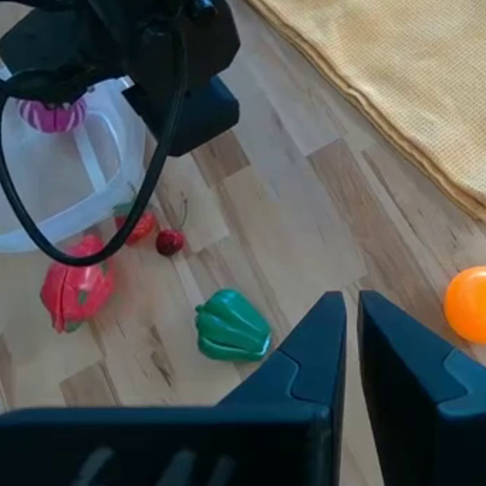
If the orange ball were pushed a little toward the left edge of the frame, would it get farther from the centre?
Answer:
No.
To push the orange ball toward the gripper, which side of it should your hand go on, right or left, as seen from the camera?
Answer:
Right.
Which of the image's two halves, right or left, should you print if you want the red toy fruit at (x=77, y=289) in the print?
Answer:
Left.
